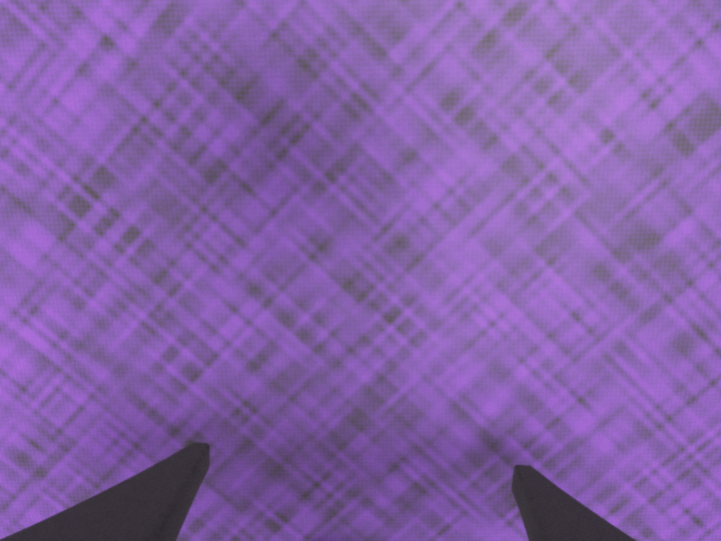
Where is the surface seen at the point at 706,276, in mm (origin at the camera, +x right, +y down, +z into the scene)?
(78, 1, 143)

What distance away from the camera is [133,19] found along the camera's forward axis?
13.1 cm

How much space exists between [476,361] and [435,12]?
7.7 centimetres

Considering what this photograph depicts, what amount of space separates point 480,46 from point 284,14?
0.133 feet

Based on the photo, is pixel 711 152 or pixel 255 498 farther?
pixel 255 498

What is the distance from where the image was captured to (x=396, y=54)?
0.132 metres

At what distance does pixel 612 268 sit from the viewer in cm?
14.3

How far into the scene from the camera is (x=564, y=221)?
0.141 metres

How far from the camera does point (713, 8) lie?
0.129 metres

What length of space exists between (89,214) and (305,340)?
0.184 ft

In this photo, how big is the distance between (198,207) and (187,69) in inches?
1.15

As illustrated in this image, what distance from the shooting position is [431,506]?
16.0cm

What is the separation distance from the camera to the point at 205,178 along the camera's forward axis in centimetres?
13.9

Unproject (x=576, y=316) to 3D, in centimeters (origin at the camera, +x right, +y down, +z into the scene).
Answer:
(5.0, 1.0, 14.6)

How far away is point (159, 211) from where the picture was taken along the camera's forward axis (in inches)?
5.57

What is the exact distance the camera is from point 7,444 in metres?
0.157

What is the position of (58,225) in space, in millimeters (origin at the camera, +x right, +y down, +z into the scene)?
(-68, -10, 143)

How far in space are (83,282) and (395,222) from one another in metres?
0.073

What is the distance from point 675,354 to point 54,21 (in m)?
0.155

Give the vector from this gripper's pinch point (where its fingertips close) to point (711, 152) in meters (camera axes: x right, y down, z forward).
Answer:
(0.075, -0.066, 0.002)

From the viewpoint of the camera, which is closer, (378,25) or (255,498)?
(378,25)

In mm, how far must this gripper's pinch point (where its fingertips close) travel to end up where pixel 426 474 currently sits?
30

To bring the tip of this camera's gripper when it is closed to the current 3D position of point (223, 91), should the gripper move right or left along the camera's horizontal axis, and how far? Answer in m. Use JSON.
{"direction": "left", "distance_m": 0.029}
